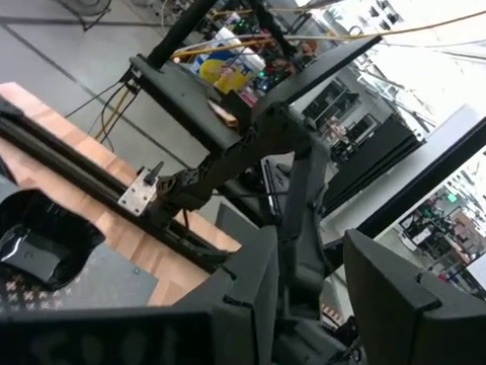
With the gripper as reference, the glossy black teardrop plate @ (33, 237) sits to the left.
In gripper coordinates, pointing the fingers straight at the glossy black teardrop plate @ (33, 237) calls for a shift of 25.8 cm to the left and 10.2 cm down.
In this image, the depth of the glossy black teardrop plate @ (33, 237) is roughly 31.9 cm.
